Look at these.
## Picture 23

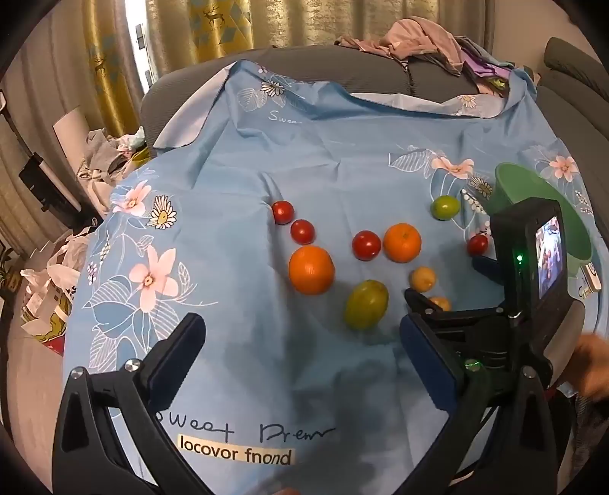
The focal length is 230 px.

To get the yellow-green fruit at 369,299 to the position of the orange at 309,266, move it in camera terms 4.9 cm left, 2.7 cm up and 1.5 cm forward.
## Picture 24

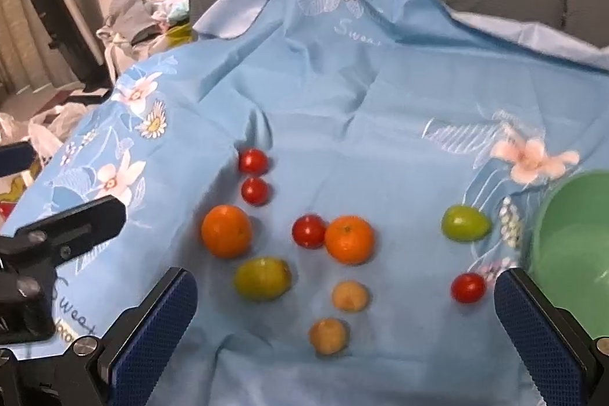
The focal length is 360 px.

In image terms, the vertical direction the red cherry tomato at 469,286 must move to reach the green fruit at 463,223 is up.
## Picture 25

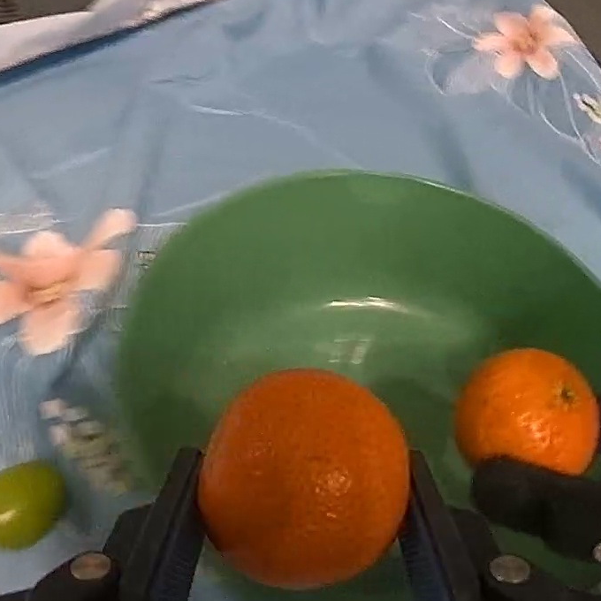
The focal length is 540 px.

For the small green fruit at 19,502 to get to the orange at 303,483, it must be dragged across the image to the right.
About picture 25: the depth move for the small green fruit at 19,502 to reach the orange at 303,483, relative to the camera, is closer
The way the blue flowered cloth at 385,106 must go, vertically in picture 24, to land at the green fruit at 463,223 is down.
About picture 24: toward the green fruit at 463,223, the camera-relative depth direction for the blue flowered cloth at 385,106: closer
